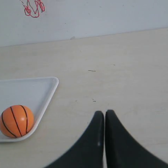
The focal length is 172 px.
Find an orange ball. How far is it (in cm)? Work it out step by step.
Position in the image: (15, 121)
Opposite edges: (16, 105), (16, 138)
Apparent size = 138 - 105 = 33 px
True size: about 6.0 cm
Depth = focal length * true size / apparent size = 172 * 6.0 / 33 = 31.3 cm
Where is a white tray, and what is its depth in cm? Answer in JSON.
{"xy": [35, 88], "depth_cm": 45.4}
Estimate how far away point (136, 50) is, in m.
0.548
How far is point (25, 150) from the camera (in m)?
0.309
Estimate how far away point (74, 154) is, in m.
0.068
